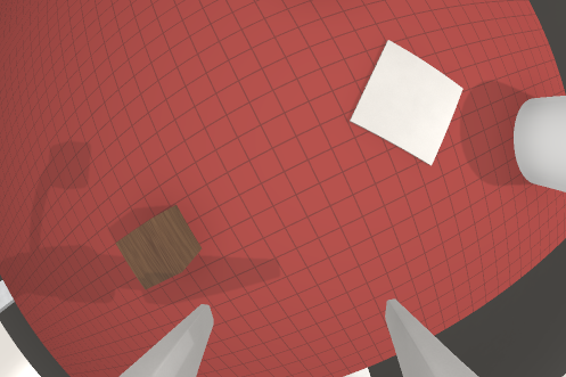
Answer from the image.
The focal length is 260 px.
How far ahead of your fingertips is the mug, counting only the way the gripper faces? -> 1.6 cm
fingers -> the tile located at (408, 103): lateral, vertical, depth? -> 7.8 cm right, 11.7 cm up, 6.8 cm forward
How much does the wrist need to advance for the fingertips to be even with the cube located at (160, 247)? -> 2.3 cm
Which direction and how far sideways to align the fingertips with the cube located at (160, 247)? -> 8.8 cm left
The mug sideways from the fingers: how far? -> 19.4 cm right
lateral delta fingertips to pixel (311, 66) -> 0.9 cm right
